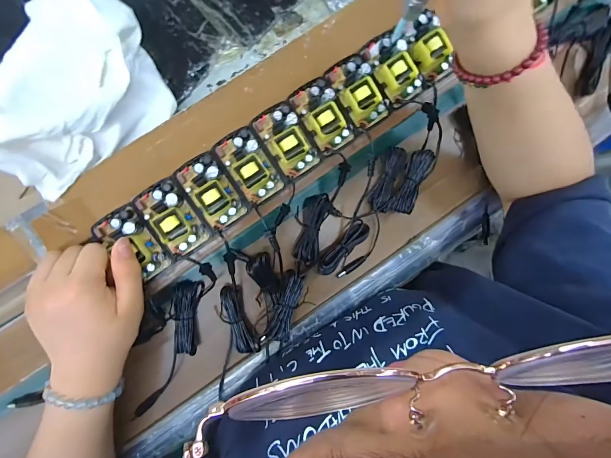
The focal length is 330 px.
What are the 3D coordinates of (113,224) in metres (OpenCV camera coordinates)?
(-0.165, -0.004, 0.280)

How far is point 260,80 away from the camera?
31.3 centimetres

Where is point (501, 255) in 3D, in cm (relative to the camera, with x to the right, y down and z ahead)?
(19.6, 2.7, 32.5)

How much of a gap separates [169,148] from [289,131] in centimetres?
11.4

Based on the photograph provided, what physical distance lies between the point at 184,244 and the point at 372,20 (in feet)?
0.92

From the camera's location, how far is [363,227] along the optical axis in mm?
368

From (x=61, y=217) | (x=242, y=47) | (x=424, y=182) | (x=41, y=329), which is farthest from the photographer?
(x=424, y=182)

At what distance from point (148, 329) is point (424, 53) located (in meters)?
0.39

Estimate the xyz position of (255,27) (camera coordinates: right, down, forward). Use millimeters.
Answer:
(-54, -219, 353)

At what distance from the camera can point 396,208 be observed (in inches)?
14.39

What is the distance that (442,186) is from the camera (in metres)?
0.40

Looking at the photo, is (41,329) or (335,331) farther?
(335,331)

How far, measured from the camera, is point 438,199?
1.310 ft

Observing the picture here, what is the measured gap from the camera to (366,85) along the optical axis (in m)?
0.30

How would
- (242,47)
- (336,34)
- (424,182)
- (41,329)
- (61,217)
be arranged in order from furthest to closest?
(424,182) > (242,47) > (336,34) > (61,217) > (41,329)

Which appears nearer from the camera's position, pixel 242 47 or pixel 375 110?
pixel 375 110

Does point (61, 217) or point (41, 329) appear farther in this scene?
point (61, 217)

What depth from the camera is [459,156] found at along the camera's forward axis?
15.87 inches

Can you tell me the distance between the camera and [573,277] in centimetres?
24.0

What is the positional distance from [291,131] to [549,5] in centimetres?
30.7

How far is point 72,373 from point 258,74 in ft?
1.01

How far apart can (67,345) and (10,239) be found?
0.11 m

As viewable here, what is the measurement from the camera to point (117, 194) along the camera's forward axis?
29.9cm
